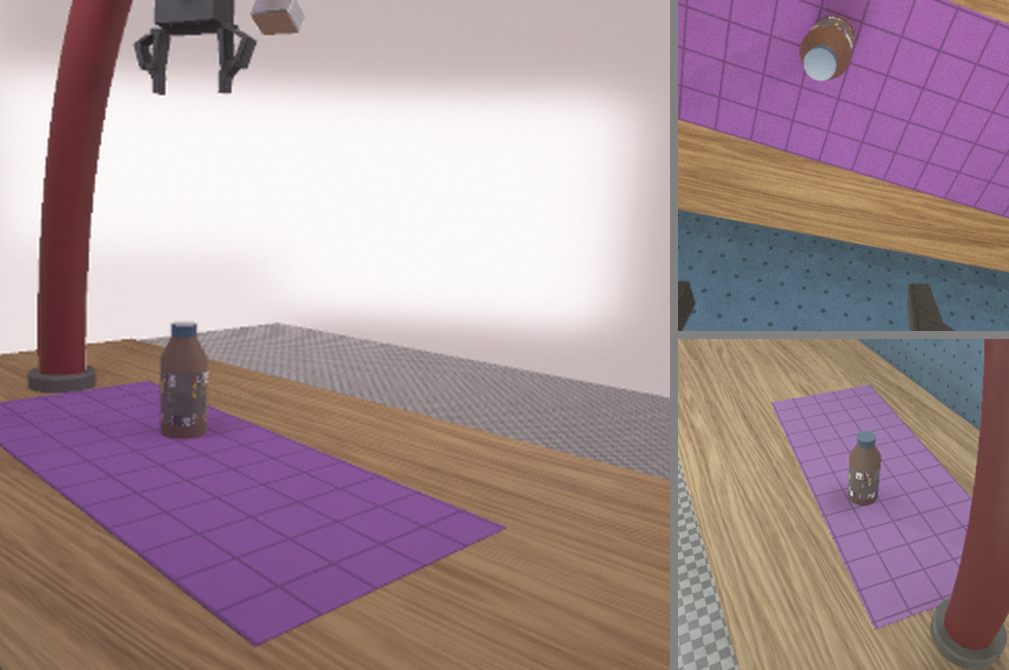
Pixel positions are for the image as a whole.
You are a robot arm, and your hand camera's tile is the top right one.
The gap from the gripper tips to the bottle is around 25.1 cm.
